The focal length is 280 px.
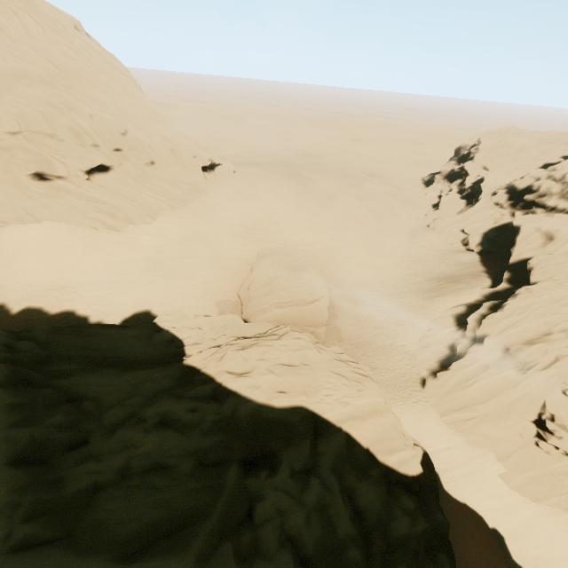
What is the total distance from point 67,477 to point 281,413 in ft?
22.9

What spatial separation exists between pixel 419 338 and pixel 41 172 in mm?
41443

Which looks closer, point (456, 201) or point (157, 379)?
point (157, 379)

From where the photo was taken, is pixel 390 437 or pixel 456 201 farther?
pixel 456 201

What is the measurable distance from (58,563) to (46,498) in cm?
172

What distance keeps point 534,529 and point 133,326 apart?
95.1 feet

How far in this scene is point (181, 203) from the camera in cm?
3688

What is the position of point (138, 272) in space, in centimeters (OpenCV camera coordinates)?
(-1507, -115, 2950)

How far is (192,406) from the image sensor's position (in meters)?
11.0

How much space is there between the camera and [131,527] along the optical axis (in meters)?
7.99

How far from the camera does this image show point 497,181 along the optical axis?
50.2 metres

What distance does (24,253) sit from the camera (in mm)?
27594

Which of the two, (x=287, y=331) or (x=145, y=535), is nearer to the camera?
(x=145, y=535)

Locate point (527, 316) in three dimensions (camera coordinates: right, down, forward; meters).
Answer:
(20.67, 2.75, 24.09)

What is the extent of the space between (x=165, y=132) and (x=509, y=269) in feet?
152

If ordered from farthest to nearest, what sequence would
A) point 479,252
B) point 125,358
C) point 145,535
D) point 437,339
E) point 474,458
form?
point 479,252
point 437,339
point 474,458
point 125,358
point 145,535

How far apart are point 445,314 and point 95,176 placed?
41.4 metres

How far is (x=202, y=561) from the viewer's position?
724cm

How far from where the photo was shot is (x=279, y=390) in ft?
37.3

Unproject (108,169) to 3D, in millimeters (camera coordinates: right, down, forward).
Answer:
(-20194, -13139, 32719)

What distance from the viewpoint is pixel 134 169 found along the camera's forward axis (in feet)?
114

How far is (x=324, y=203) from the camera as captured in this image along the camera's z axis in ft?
146

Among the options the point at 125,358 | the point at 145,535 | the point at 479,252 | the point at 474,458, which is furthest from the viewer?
the point at 479,252
